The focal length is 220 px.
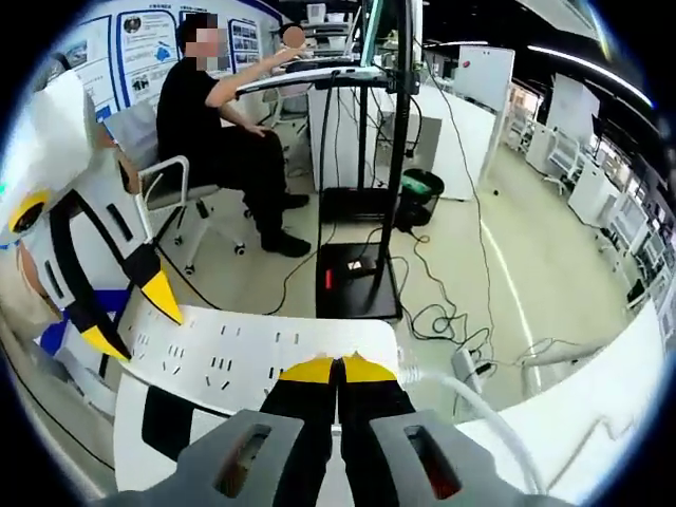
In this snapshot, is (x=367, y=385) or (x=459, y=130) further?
(x=459, y=130)

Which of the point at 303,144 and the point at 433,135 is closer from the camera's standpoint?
the point at 433,135

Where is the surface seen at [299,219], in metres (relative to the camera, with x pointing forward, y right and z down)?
(1.368, -0.234, -0.236)

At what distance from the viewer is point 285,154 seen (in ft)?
6.743

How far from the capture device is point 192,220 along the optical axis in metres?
1.433

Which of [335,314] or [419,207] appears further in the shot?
[419,207]

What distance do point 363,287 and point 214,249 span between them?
0.920 metres

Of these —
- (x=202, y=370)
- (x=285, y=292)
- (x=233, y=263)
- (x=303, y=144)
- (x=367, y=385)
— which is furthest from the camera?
(x=303, y=144)

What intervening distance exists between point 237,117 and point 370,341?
1.166 meters

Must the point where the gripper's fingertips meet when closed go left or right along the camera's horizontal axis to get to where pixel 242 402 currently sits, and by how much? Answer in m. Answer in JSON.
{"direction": "left", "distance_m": 0.066}

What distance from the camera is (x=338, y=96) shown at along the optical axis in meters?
0.973

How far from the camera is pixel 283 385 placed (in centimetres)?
7.5

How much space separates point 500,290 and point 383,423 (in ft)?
4.219

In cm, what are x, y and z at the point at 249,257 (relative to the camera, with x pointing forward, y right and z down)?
(117.6, -48.5, 0.2)

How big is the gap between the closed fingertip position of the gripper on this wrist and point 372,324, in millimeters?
20

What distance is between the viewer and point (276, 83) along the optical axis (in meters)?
0.303

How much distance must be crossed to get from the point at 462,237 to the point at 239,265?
133.9 cm

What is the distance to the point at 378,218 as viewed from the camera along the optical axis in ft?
4.284

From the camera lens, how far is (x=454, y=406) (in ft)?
2.102

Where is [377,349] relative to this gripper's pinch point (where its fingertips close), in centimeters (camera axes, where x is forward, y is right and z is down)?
(0.0, 1.4, 0.1)

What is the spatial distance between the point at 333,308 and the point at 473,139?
1347 mm

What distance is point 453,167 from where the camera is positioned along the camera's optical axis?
1.294 meters

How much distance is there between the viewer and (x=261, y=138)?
0.946m

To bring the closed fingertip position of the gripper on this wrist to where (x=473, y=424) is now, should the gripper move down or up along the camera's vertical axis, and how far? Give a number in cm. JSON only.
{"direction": "down", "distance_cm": 5.5}

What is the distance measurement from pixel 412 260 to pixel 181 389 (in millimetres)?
1155

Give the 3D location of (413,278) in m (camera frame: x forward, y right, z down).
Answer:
(1.060, 0.380, 0.106)

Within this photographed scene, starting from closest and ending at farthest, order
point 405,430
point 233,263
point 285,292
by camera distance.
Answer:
point 405,430 → point 285,292 → point 233,263
